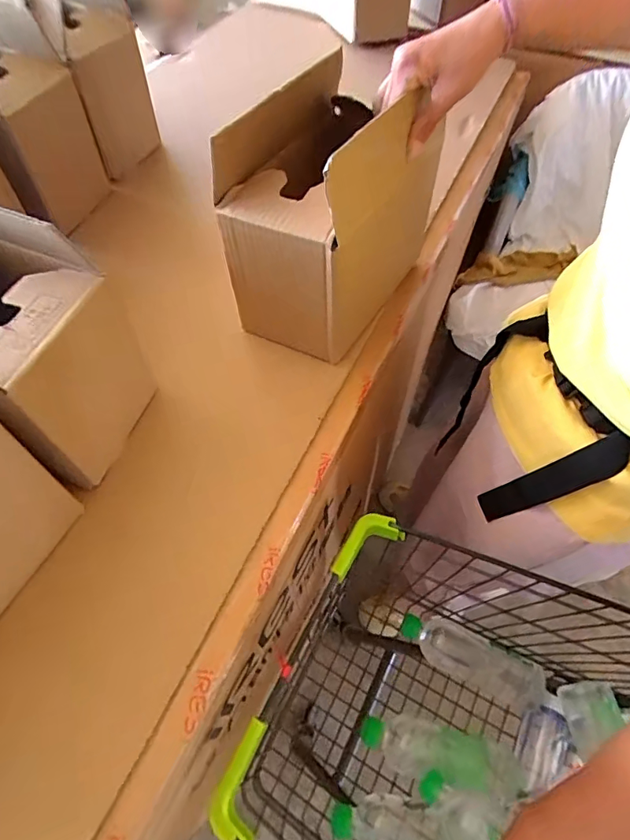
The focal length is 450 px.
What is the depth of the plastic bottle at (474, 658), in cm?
64.9
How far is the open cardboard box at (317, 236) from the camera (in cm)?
50.4
